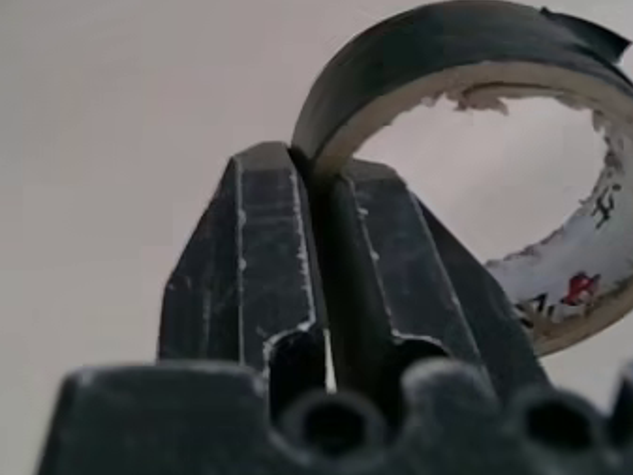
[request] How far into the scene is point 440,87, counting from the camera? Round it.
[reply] 8 cm
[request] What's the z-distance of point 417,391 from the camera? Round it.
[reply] 6 cm
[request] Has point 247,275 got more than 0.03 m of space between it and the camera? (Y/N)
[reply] Y
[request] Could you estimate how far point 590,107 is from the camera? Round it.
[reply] 9 cm
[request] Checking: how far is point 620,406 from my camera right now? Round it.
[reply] 7 cm
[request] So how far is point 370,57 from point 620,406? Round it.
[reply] 5 cm
